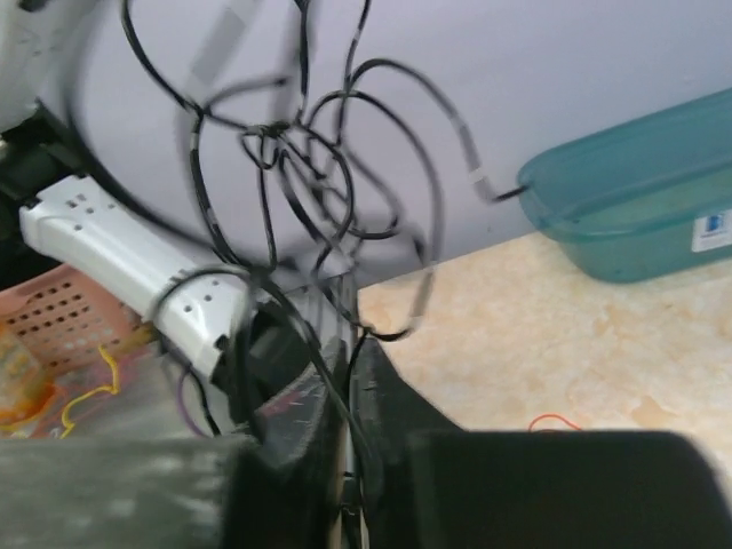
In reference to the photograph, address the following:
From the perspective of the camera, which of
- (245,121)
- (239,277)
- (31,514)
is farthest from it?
(245,121)

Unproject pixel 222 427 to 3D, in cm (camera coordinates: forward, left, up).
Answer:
(42.2, 12.3, -13.1)

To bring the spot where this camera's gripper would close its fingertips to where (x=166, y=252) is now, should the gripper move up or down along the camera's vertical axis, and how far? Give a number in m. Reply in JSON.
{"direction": "up", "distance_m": 0.040}

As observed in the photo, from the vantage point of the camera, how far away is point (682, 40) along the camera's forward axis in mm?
596

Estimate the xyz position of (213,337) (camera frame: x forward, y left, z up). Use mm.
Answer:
(383, 118, -49)

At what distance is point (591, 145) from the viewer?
643 millimetres

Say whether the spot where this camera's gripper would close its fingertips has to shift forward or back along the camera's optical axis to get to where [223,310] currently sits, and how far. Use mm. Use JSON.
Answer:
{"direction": "forward", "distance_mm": 251}

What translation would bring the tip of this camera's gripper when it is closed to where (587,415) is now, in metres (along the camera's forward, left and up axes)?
(0.254, -0.185, -0.095)

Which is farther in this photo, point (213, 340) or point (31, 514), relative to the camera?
point (213, 340)

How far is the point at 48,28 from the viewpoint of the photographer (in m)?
0.31

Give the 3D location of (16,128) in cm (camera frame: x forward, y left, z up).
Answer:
(39.6, 28.1, 11.7)

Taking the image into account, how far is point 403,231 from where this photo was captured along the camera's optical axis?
0.72 m

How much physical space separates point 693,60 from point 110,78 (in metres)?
0.73

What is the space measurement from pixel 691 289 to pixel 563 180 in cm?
23.3

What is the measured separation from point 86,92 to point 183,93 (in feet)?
0.41

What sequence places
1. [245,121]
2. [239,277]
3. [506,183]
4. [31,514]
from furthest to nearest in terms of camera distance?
[506,183]
[245,121]
[239,277]
[31,514]

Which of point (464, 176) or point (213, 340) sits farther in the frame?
point (464, 176)

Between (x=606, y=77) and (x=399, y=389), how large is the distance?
65.5 centimetres

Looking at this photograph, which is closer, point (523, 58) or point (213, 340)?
point (213, 340)

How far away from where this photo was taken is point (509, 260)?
629 mm

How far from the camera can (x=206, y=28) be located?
585mm

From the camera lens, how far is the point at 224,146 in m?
0.66

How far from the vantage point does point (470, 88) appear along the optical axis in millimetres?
623

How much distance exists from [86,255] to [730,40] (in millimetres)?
750

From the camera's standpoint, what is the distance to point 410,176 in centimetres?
67.8

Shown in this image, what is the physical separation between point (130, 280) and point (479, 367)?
0.33 metres

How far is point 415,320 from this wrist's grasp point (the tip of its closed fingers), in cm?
45.1
